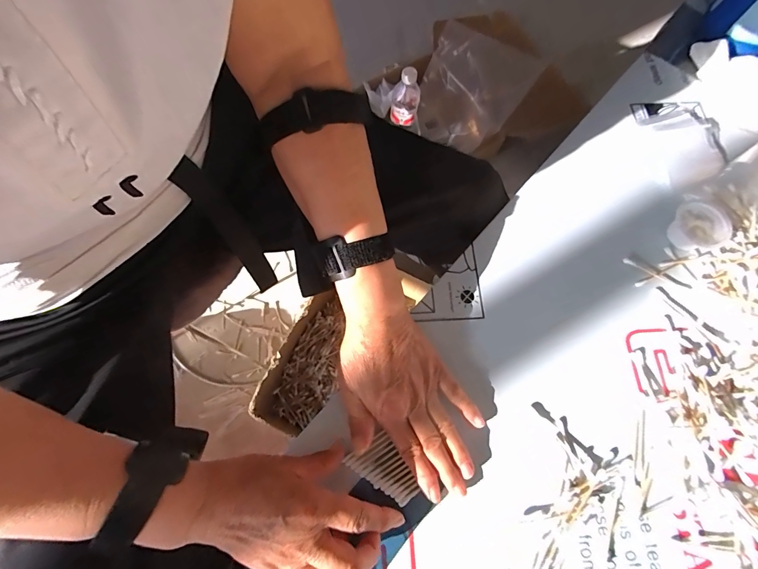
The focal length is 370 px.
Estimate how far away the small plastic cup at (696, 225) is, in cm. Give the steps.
Edges: (667, 228), (733, 228)
Physical size ≈ 7.0 cm
Apparent size = 733 − 667 = 66 px
Depth = focal length × physical size ÷ apparent size = 370 × 7.0 ÷ 66 = 39.2 cm
